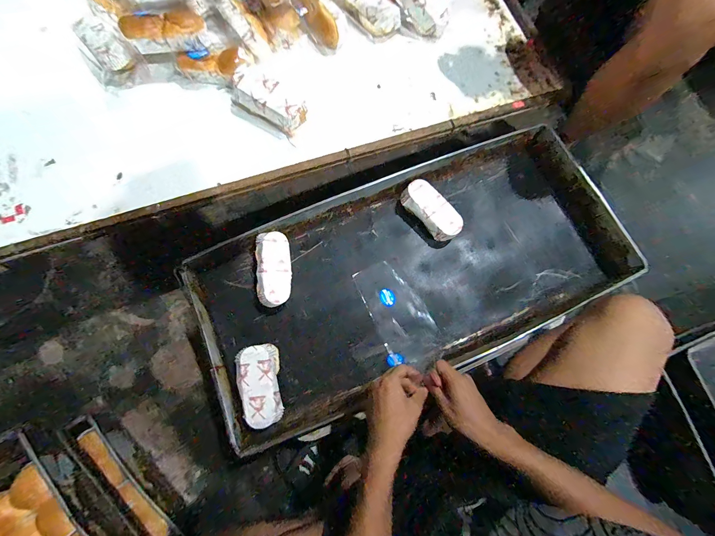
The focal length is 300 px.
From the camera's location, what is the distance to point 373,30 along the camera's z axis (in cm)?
61.6

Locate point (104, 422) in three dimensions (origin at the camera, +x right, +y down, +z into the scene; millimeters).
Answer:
(-546, 335, 653)

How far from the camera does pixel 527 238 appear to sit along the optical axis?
0.667 meters

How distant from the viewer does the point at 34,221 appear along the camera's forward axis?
0.513 m

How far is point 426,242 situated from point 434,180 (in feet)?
0.453

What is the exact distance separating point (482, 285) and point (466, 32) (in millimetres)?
551

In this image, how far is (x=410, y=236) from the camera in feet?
2.156

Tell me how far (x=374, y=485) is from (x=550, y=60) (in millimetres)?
840

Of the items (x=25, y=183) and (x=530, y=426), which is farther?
(x=25, y=183)

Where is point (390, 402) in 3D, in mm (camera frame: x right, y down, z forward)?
(43, 176, 395)

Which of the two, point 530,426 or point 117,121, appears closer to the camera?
point 530,426

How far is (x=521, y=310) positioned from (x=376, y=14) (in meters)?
0.660

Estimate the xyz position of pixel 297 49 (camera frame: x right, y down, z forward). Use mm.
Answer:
(-122, -447, 619)

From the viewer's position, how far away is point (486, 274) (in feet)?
2.100

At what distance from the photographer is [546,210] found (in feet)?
2.223

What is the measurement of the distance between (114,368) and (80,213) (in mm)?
406

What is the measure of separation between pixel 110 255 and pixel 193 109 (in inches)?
12.60

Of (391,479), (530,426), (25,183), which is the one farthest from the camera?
(25,183)

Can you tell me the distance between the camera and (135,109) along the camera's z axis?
583 millimetres

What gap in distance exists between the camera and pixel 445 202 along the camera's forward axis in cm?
62.8

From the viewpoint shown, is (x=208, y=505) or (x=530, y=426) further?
(x=208, y=505)

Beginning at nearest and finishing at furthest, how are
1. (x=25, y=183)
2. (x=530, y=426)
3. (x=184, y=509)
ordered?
(x=530, y=426), (x=25, y=183), (x=184, y=509)

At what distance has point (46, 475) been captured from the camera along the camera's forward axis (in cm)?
50.4
